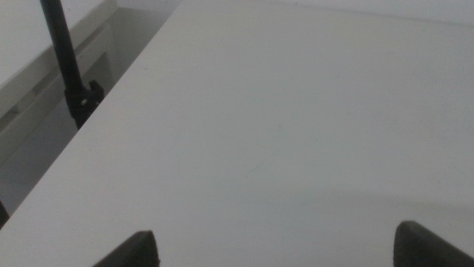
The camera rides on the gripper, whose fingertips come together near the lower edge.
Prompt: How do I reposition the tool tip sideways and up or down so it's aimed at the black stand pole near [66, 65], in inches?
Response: Slide 8.9 inches to the left and 0.4 inches up.

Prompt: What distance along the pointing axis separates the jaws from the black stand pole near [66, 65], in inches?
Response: Still 13.4 inches.

